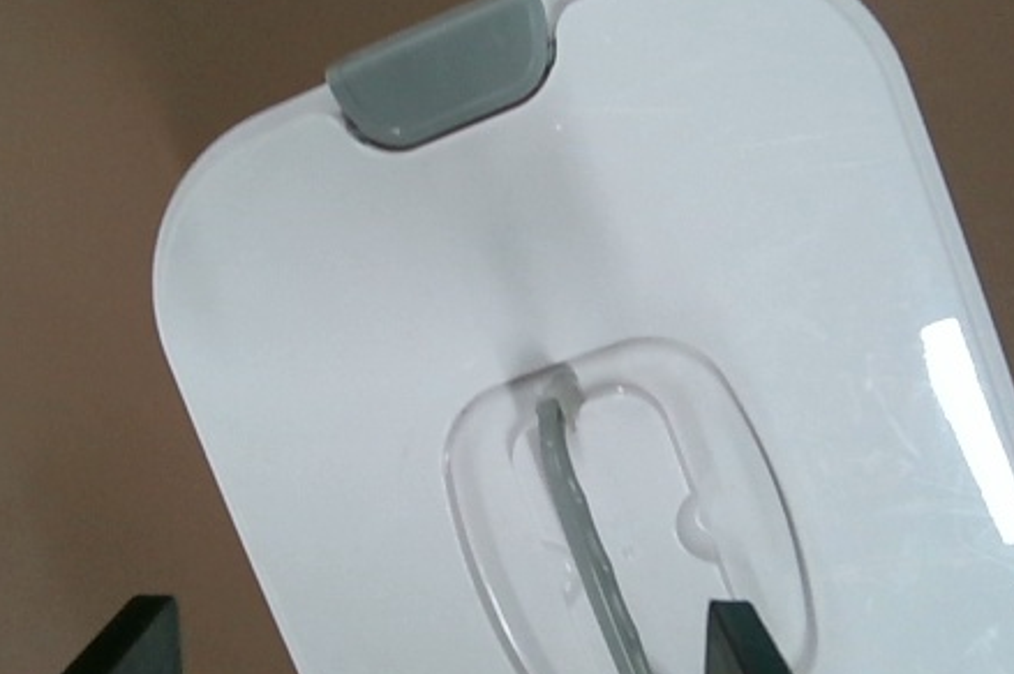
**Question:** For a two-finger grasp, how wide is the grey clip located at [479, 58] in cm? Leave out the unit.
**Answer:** 3.0

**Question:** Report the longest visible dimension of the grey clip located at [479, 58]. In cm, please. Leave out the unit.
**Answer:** 6.2

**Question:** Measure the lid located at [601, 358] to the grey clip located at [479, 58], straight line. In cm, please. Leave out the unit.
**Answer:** 9.3

